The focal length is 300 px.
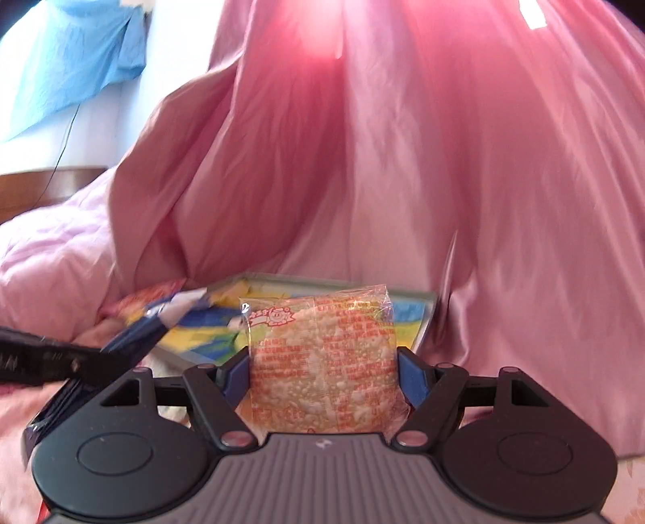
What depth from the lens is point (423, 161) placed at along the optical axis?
36.5 cm

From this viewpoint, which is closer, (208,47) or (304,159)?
(304,159)

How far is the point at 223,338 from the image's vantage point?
0.370 m

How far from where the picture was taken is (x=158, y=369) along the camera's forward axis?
321 mm

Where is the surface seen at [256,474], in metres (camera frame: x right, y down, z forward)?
(-0.012, 0.033, 0.043)

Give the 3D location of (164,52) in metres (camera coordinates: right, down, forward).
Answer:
(-0.719, -1.020, 0.893)

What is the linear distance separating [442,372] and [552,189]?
0.401 metres

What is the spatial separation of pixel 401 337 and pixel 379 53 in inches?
16.08

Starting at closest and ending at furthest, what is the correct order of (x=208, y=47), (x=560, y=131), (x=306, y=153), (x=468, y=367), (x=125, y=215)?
(x=468, y=367), (x=560, y=131), (x=125, y=215), (x=306, y=153), (x=208, y=47)

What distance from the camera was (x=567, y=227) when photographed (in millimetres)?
311

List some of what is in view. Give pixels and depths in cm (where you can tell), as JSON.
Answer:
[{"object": "blue cloth", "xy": [75, 59]}, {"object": "blue sachet", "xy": [162, 322]}, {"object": "pink satin curtain", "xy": [404, 181], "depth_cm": 38.6}, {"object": "pink quilt", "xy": [53, 258]}, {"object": "grey tray", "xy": [430, 318], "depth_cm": 35.4}]

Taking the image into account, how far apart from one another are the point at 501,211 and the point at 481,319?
0.165 meters

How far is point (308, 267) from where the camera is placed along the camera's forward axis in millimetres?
534

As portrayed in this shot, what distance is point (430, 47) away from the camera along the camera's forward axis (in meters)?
0.368

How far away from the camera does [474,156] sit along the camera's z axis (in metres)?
0.381

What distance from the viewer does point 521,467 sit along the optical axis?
0.125ft

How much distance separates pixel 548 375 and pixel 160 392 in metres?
0.349
